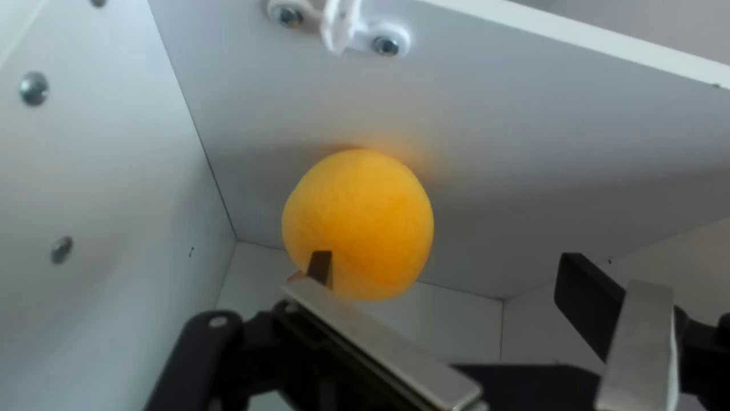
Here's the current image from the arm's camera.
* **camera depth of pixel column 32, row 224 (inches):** 4.2
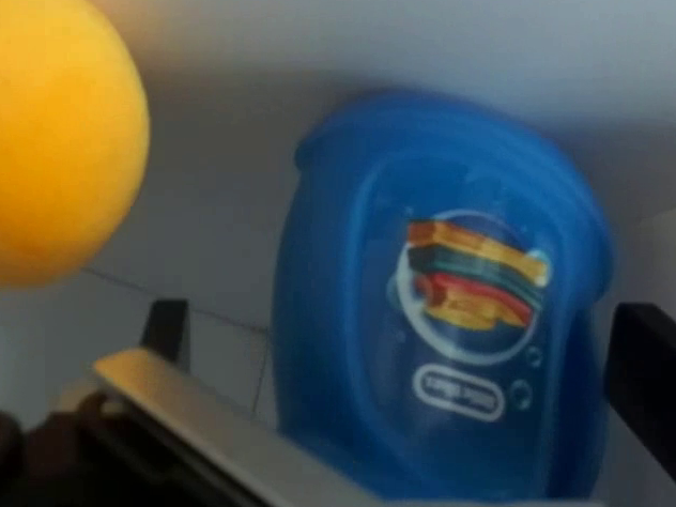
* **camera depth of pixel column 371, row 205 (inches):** 6.0
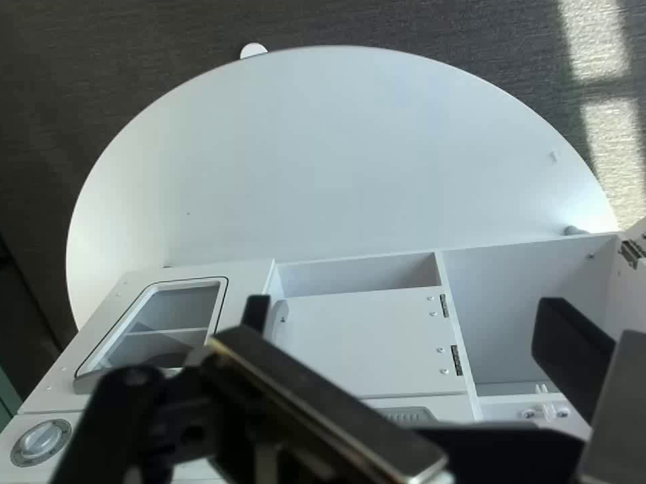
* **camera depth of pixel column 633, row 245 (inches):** 26.8
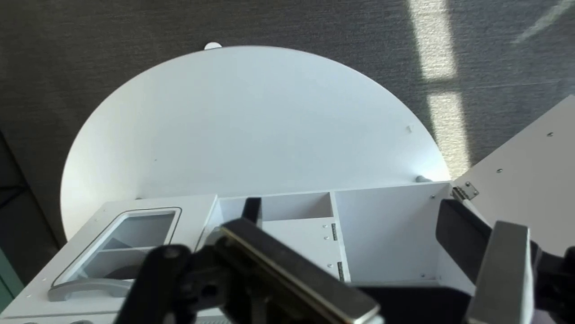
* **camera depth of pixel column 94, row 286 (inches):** 18.5
